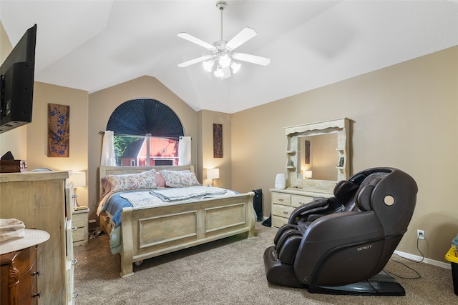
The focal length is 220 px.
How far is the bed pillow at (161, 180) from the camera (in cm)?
416.4
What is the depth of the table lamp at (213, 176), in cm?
480.5
